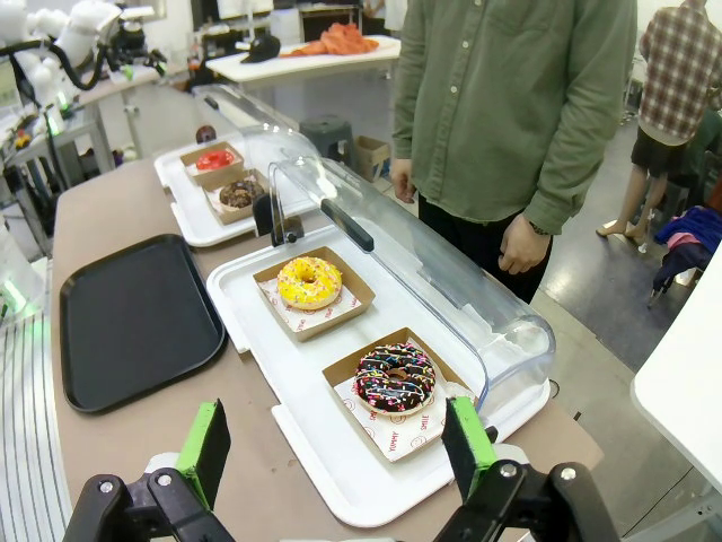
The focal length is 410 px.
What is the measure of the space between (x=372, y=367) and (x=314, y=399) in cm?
8.2

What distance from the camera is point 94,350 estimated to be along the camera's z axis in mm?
530

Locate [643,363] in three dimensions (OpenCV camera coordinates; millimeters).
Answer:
(1194, 355, 1420)

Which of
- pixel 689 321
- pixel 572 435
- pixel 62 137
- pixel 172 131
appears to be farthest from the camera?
pixel 172 131

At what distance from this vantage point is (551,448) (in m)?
0.416

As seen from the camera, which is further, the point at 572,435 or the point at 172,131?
the point at 172,131

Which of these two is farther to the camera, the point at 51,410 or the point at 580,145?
the point at 51,410

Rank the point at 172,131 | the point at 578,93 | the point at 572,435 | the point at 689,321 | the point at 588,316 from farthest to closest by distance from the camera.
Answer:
the point at 172,131 → the point at 588,316 → the point at 689,321 → the point at 578,93 → the point at 572,435

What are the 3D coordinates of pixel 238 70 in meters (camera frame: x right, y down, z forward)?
(-0.529, -0.896, 1.549)

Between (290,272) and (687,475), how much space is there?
5.127 feet

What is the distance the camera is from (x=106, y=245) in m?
0.722

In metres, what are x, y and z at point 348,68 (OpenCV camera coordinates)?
(-0.058, -0.894, 1.581)

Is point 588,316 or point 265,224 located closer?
point 265,224

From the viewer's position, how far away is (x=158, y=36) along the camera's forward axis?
2.917 m

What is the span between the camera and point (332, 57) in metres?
1.653

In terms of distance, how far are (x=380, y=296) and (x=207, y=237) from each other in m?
0.350

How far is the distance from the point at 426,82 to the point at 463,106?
97 mm

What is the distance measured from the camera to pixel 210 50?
2.564 meters

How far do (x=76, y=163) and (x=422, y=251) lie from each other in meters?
1.918

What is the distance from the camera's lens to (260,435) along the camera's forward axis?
0.445 metres

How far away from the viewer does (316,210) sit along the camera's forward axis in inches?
29.92

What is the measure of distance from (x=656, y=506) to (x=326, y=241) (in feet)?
4.554

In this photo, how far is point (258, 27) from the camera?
3.074 m
